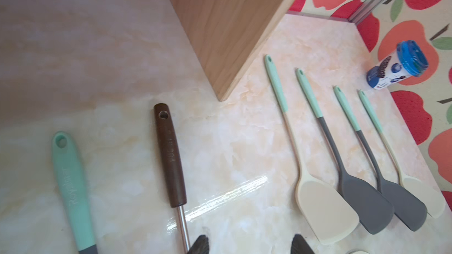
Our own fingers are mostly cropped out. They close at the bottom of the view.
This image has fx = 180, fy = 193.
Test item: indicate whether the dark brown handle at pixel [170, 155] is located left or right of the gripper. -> left
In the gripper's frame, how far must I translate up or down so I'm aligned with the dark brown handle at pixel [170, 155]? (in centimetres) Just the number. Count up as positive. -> -2
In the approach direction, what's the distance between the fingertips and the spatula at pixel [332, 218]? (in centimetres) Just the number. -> 13
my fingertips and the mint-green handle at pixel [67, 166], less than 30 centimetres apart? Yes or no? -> yes
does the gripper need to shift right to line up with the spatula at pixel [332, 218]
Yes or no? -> yes
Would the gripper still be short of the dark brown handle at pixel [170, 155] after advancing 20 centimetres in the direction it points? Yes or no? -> no
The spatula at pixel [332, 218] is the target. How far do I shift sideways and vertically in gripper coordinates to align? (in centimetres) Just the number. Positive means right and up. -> [12, -13]
